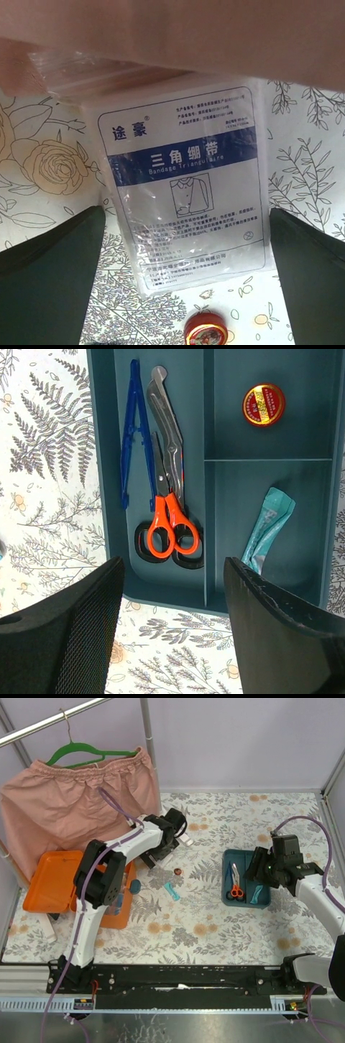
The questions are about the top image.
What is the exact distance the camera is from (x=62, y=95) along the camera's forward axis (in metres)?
0.121

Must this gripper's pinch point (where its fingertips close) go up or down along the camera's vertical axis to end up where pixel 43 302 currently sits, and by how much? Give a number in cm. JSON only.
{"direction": "down", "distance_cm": 1.7}

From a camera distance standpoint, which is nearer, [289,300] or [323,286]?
[323,286]

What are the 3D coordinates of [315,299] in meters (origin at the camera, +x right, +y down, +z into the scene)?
(0.045, 0.040, 0.093)

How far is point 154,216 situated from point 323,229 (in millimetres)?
97

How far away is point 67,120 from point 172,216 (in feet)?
0.204

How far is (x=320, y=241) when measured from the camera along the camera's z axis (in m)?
0.097

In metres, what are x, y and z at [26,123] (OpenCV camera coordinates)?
(-0.063, -0.021, 0.138)

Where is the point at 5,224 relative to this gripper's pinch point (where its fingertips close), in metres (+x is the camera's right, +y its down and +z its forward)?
(-0.089, 0.005, 0.006)

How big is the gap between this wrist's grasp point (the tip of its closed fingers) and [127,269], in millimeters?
48

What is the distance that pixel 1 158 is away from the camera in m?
0.144

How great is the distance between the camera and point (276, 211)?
5.40 inches

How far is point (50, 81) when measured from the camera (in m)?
0.118

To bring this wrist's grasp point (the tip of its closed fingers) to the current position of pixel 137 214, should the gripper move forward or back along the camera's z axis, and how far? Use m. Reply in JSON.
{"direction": "back", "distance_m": 0.021}

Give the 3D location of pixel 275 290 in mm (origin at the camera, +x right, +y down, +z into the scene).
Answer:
(61, 70, 177)

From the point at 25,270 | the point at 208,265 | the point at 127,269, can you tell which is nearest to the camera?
the point at 25,270

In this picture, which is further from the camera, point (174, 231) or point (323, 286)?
point (174, 231)

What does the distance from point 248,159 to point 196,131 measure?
2.4 centimetres

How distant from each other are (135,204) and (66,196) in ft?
0.144

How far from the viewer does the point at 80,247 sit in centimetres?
11.8

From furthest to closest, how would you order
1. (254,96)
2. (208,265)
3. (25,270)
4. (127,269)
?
1. (127,269)
2. (208,265)
3. (254,96)
4. (25,270)

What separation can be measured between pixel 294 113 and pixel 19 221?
141mm

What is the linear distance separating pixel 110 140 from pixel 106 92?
1.8 centimetres

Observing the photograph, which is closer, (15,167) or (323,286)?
(323,286)

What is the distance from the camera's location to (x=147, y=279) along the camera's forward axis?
14.4cm

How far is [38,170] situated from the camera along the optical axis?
0.146 meters

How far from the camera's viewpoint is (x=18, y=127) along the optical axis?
0.139 m
